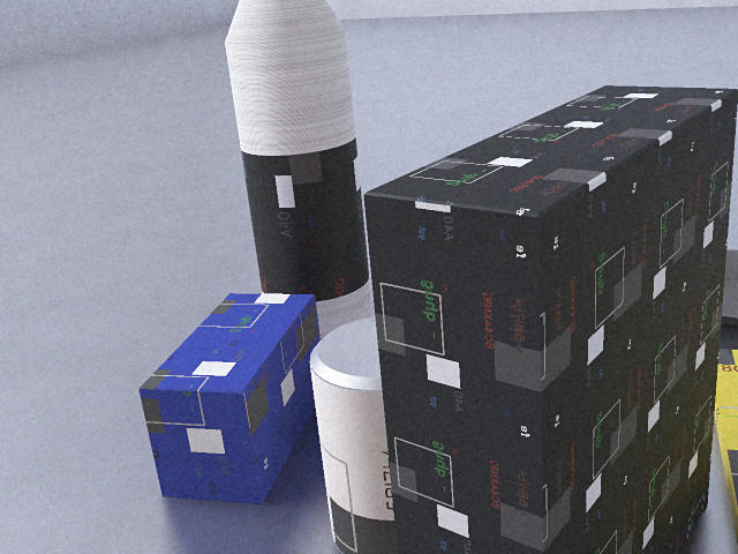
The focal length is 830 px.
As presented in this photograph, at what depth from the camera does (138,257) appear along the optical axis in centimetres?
88.9

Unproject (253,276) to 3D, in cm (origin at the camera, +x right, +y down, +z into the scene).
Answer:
(-11.3, -0.1, 80.7)

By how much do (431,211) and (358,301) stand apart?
1.348ft

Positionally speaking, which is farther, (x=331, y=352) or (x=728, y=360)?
(x=728, y=360)

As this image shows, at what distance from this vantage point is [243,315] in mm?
536

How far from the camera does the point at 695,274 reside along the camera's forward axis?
1.136ft

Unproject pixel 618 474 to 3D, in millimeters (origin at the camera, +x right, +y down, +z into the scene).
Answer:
(93, 74, 309)

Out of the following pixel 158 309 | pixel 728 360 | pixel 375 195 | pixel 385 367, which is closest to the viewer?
pixel 375 195

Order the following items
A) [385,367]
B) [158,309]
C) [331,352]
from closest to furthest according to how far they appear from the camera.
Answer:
1. [385,367]
2. [331,352]
3. [158,309]

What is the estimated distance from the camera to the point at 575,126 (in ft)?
1.03

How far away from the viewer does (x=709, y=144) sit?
0.33m

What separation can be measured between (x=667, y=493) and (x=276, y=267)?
34.8 cm

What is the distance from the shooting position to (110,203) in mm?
1106

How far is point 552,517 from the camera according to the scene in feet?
0.86

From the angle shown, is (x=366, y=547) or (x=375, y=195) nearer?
(x=375, y=195)

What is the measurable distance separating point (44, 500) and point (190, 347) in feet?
0.41

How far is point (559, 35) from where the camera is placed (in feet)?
7.82

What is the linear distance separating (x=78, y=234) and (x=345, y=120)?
20.05 inches

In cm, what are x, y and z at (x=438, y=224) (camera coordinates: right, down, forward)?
(2.0, -1.5, 24.2)

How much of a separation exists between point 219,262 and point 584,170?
636 mm

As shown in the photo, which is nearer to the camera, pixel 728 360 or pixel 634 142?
pixel 634 142

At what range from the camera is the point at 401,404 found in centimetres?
27.8

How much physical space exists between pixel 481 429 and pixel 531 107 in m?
1.26
